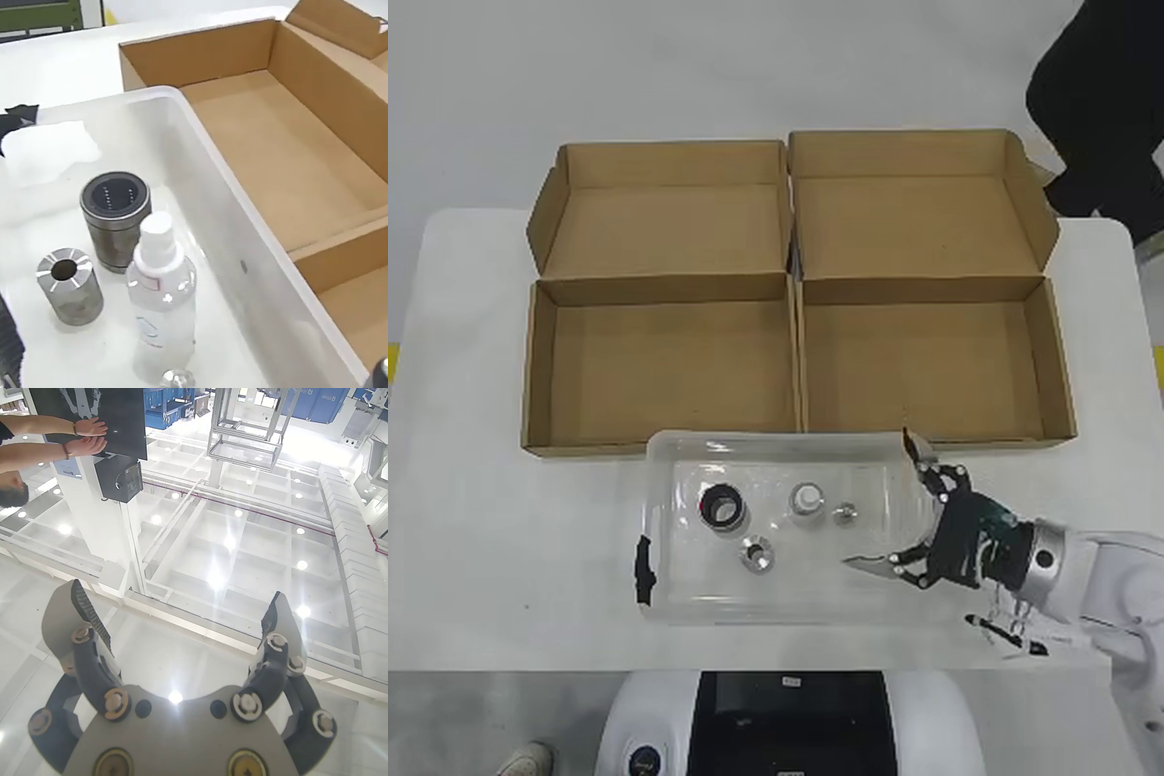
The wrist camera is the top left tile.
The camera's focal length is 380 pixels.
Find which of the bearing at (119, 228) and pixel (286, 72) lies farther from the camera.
Pixel (286, 72).
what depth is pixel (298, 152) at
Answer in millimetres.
About 426 mm.
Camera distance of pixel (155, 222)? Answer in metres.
About 0.177 m.
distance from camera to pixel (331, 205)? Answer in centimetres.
About 37.1 cm.
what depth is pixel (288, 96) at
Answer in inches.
About 19.7 in.
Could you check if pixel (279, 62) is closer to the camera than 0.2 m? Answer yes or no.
No.
